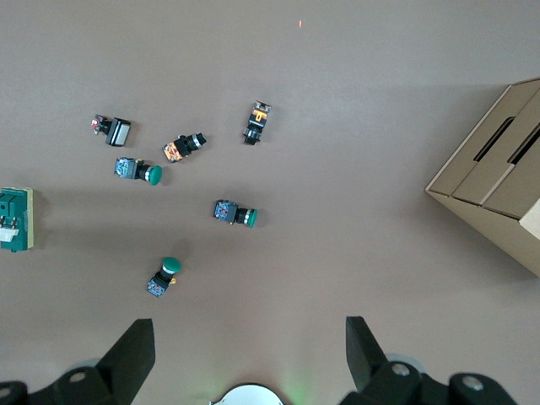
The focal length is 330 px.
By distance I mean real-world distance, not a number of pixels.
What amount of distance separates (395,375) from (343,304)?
60.9 cm

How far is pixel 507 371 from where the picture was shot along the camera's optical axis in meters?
0.70

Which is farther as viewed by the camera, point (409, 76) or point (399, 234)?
point (399, 234)

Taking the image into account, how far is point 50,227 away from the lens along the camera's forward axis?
653 millimetres

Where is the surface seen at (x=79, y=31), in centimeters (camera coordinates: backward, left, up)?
(-58.3, 34.7, 31.1)

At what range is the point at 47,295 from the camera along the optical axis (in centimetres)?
68.2

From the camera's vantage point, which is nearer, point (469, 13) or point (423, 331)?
point (469, 13)

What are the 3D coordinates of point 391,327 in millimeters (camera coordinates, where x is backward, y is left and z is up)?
(-688, -252, -263)

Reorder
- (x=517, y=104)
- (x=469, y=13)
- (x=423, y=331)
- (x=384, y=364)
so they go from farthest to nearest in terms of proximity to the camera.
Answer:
(x=423, y=331), (x=469, y=13), (x=517, y=104), (x=384, y=364)

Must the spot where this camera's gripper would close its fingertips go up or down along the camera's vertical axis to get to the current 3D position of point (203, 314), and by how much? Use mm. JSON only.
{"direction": "down", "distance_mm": 173}

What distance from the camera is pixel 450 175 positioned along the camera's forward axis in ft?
1.92

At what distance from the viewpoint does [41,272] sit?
67.2 centimetres

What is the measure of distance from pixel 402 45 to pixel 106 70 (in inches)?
21.27

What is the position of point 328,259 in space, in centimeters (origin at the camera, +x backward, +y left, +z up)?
(-66.1, -11.4, -11.2)

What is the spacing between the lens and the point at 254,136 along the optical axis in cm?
59.2

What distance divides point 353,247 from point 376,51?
14.61 inches

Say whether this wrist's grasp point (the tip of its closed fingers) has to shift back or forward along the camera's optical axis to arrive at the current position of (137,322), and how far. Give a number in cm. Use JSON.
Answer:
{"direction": "back", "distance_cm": 2.4}

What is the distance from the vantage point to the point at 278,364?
2.324 feet

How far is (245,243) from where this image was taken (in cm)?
65.6

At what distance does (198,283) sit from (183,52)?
44.7 cm

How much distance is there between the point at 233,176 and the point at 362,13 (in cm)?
37.3

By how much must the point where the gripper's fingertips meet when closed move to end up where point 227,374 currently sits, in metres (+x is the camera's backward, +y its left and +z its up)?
(-0.550, 0.087, -0.315)

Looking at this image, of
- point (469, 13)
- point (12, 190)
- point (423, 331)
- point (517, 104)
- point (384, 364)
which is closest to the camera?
point (384, 364)

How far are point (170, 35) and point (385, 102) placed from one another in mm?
408

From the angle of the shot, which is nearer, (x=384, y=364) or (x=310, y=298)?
(x=384, y=364)

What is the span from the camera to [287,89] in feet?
1.96

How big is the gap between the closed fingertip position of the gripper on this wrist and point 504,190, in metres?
0.44
